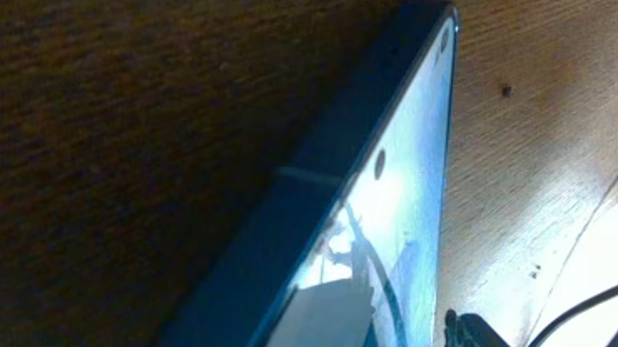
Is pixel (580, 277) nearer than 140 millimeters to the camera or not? Nope
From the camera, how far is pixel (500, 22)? 105 millimeters
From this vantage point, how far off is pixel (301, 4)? 71 millimeters
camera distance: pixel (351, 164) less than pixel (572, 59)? Yep
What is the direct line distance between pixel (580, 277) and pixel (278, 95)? 262 millimeters
